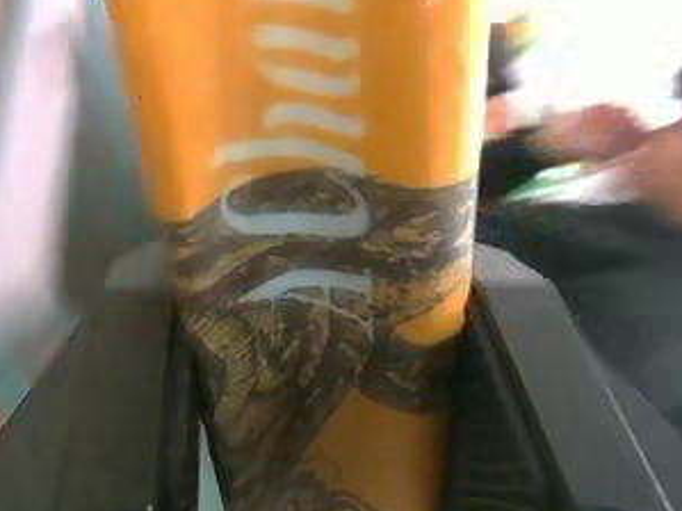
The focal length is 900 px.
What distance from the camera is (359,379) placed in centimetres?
7.3

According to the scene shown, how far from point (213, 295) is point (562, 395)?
26 mm

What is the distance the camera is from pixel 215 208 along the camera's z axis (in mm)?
65

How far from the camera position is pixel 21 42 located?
220 millimetres

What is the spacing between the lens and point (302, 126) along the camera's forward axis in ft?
0.206

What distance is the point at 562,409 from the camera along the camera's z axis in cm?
6.7

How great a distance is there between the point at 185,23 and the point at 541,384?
3.6 cm

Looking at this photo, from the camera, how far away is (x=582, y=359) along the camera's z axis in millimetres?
71

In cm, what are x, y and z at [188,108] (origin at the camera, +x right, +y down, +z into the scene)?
(-1.1, -1.0, 6.1)

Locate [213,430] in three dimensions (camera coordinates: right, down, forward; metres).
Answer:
(-0.011, 0.014, 0.074)

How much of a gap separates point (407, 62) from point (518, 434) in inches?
1.08

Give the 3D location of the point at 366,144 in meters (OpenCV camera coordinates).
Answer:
(0.002, -0.008, 0.064)

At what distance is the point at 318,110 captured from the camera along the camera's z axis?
62 mm

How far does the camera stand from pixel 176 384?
2.65 inches

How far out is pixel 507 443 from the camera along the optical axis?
0.068 meters

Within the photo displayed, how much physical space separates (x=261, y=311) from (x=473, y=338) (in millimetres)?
17

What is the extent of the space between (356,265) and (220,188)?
1.2cm
